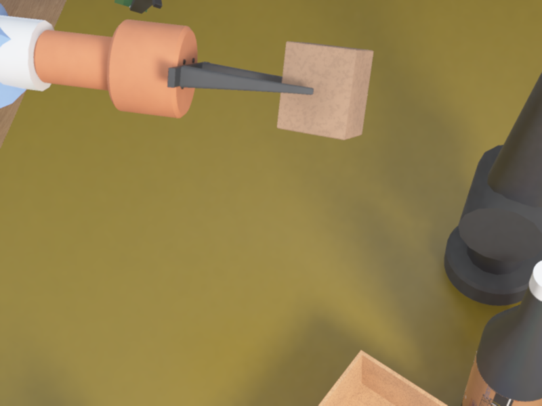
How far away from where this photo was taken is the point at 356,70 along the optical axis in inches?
22.91

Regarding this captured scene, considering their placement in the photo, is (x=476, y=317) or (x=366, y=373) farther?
(x=476, y=317)

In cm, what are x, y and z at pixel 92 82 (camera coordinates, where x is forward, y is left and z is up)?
(62.4, 16.2, 11.0)

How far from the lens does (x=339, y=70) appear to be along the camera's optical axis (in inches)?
22.95

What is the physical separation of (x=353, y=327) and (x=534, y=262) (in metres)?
0.237

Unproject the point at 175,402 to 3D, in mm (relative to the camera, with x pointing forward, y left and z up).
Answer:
(815, 114, -237)

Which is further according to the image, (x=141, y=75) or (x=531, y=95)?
(x=531, y=95)

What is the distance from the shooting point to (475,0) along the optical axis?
4.110 ft

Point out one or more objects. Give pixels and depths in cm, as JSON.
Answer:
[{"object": "box", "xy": [331, 89], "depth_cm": 58.9}]

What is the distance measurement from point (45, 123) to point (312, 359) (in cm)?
62.2

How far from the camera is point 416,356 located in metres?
0.823

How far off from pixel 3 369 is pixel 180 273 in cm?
25.2

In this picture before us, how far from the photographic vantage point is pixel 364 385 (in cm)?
80.3

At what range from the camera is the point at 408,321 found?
85.4 centimetres

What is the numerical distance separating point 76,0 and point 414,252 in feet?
2.873

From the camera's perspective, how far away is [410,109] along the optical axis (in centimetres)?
108.9

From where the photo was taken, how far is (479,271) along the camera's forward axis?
850 mm

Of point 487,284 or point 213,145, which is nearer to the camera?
point 487,284
